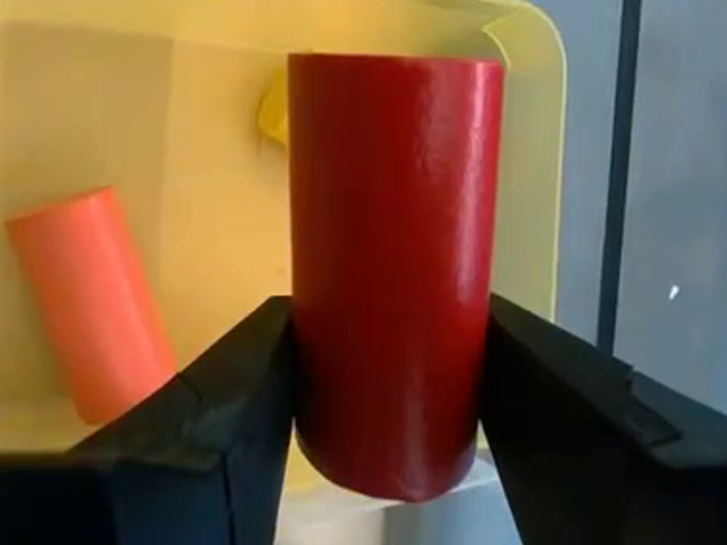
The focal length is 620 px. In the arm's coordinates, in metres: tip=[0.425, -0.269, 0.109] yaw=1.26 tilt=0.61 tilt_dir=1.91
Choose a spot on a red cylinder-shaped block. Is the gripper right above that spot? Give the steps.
Red cylinder-shaped block: pixel (396, 246)
Where the gripper would land: (188, 281)
Offset right in the picture ≈ -0.015 m (measured in the arm's xy plane; from this camera angle, the point appears right of the landing spot)
Offset up in the picture ≈ 0.016 m
Picture right, in the arm's axes = (cos(yaw), sin(yaw)) = (cos(1.26), sin(1.26)) = (0.306, 0.952)
Picture up, in the arm's axes = (-sin(yaw), cos(yaw)) = (-0.952, 0.306)
Move = offset right × picture right + offset up × picture up = -0.015 × (0.306, 0.952) + 0.016 × (-0.952, 0.306) = (-0.020, -0.009) m
Target = tip + move = (0.425, -0.269) + (-0.020, -0.009) = (0.405, -0.278) m
Distance to move = √((-0.020)² + (-0.009)²) = 0.022 m
Lined up (within 0.02 m)? 0.022 ≥ 0.02, so no
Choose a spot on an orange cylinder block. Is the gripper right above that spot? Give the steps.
Orange cylinder block: pixel (96, 313)
Where the gripper would land: (188, 281)
Offset right in the picture ≈ -0.034 m
Offset up in the picture ≈ -0.005 m
Picture right, in the arm's axes = (cos(yaw), sin(yaw)) = (cos(1.26), sin(1.26)) = (0.306, 0.952)
Picture up, in the arm's axes = (-sin(yaw), cos(yaw)) = (-0.952, 0.306)
Move = offset right × picture right + offset up × picture up = -0.034 × (0.306, 0.952) + (-0.005) × (-0.952, 0.306) = (-0.006, -0.034) m
Target = tip + move = (0.425, -0.269) + (-0.006, -0.034) = (0.419, -0.303) m
Distance to move = √((-0.006)² + (-0.034)²) = 0.035 m
Lined up (within 0.02 m)? 0.035 ≥ 0.02, so no
